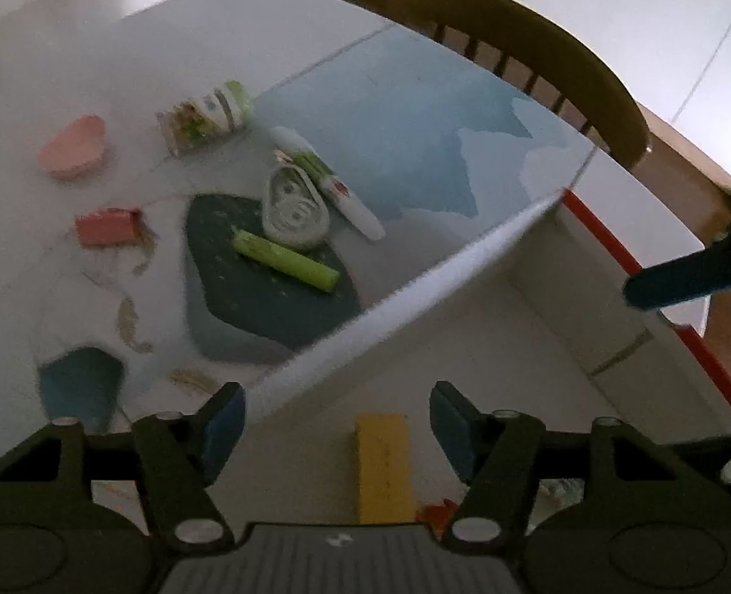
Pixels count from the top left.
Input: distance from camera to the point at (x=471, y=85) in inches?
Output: Looks like 18.7 inches.
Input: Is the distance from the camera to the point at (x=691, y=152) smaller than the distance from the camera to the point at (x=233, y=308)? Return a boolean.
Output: False
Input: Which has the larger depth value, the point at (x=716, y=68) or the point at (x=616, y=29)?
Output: My answer is the point at (x=616, y=29).
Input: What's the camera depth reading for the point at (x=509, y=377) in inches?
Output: The point at (x=509, y=377) sits about 12.5 inches away.
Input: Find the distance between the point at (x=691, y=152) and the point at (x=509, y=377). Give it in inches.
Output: I'd say 76.8 inches.
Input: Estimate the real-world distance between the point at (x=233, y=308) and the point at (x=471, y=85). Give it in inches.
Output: It's about 13.9 inches.
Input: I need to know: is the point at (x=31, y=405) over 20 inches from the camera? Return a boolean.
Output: False
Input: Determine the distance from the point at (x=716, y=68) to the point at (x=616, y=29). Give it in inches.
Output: Roughly 17.6 inches.
